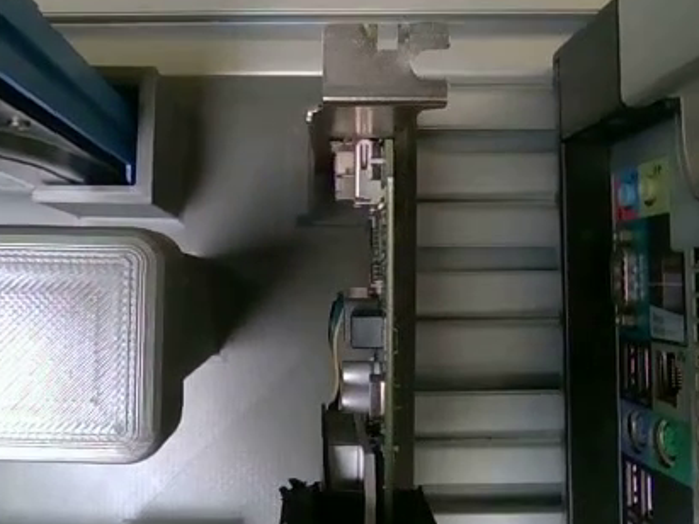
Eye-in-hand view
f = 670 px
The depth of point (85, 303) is 7.8 cm.
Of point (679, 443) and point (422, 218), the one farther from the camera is point (422, 218).
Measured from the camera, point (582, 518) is 21.4 cm away.
